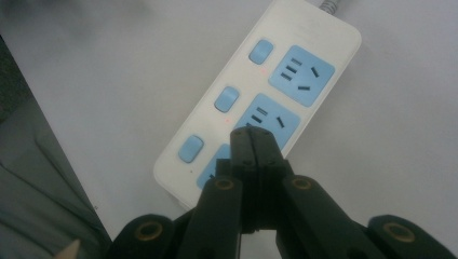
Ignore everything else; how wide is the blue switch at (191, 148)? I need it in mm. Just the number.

12

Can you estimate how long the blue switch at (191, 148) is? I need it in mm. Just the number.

17

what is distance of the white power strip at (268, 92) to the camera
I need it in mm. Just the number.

160

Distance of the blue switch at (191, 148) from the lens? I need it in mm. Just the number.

158

